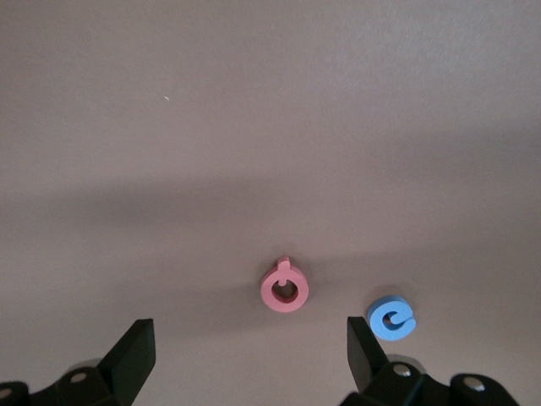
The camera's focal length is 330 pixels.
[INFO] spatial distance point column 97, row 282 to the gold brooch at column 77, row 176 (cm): Can't see any gold brooch.
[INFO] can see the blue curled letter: True.
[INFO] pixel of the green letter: Can't see any green letter.
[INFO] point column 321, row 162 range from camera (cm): 21.1
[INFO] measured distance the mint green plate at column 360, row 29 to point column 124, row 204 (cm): Not found.
